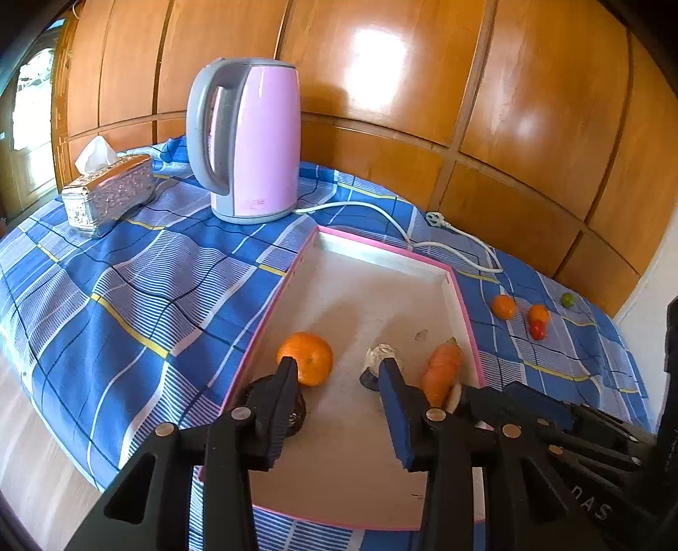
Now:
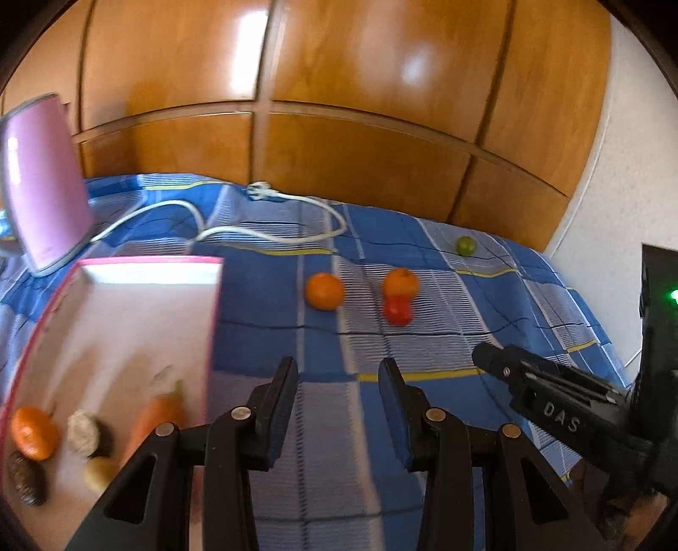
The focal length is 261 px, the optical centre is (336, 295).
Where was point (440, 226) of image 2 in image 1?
[551, 282]
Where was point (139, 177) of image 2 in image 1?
[334, 172]
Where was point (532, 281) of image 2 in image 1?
[604, 337]
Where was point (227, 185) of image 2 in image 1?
[415, 207]
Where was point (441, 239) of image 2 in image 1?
[552, 291]
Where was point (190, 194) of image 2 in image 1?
[381, 203]
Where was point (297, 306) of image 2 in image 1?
[488, 312]
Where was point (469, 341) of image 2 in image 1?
[569, 361]
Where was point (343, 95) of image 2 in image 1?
[510, 165]
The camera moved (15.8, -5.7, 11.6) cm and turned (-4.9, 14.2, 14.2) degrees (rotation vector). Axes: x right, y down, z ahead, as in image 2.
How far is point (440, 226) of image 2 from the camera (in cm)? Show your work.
Match in image 1: (551, 282)
Lens distortion: too large to triangulate
Depth ~ 44.3 cm
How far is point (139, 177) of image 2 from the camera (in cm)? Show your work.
Match in image 1: (334, 172)
Lens distortion: too large to triangulate
Depth ~ 32.0 cm
